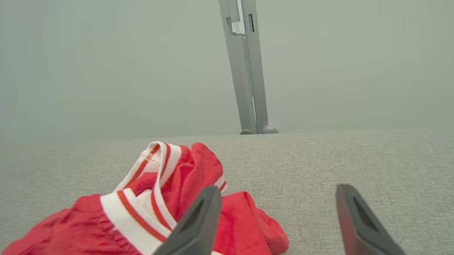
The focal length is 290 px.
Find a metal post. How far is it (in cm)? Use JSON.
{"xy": [244, 47], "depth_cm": 66.0}
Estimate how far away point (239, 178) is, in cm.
32.0
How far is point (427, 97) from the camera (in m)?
0.664
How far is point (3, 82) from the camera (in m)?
0.783
